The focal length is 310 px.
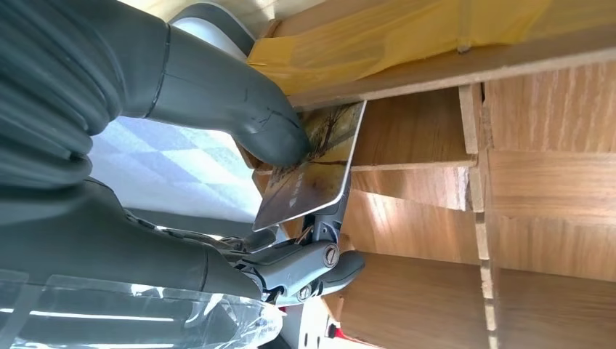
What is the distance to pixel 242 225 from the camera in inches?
130.84

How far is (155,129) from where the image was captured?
2.016m

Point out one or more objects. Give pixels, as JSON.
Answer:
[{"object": "box dividers", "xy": [473, 182]}, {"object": "picture-printed room key card", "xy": [312, 175]}]
